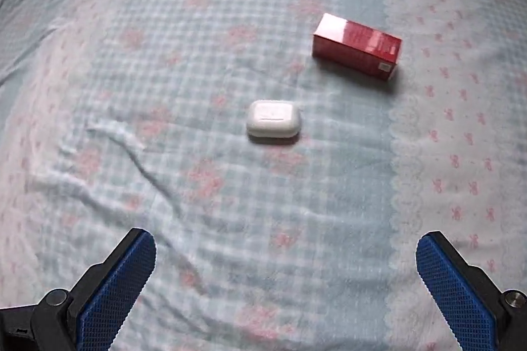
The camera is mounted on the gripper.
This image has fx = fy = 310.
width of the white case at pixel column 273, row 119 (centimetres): 5.8
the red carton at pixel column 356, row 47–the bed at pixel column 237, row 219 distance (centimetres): 23.3
